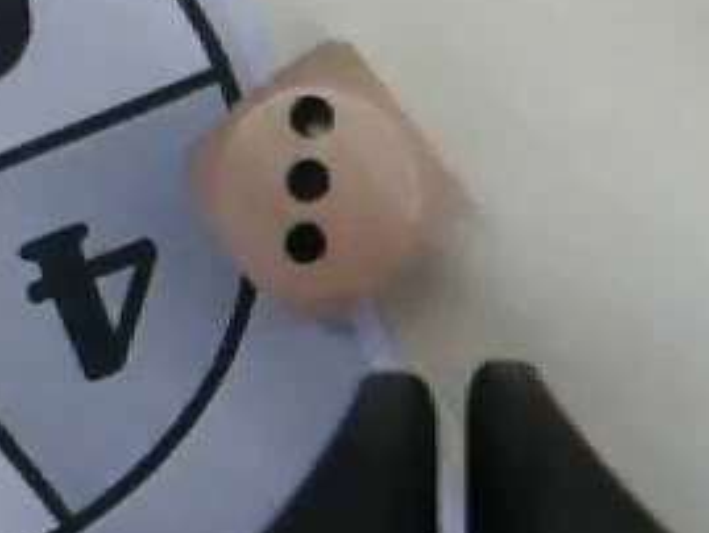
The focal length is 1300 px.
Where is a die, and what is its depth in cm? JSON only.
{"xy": [328, 193], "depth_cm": 16.5}
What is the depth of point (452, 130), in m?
0.20
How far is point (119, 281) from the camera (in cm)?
19.5
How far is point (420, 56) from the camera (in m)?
0.19
